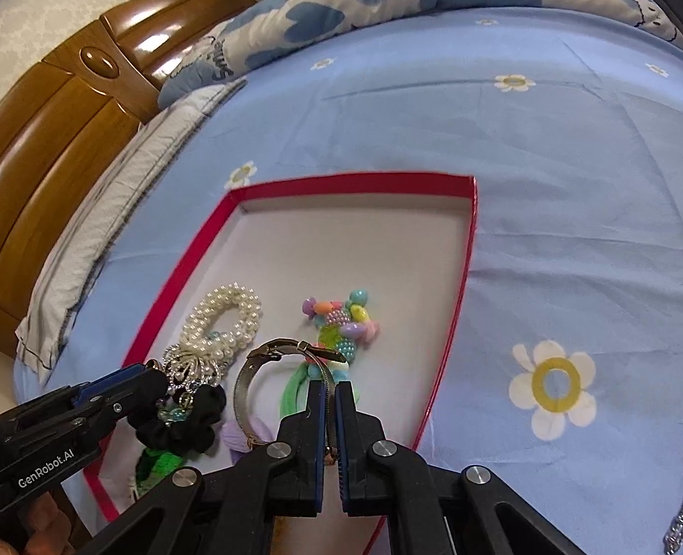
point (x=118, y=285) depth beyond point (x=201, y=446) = 19 cm.
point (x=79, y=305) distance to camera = 36 cm.
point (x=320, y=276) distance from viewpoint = 19 cm.
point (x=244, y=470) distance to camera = 6 cm.
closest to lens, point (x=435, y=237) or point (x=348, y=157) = Point (x=435, y=237).
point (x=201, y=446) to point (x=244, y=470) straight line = 10 cm.
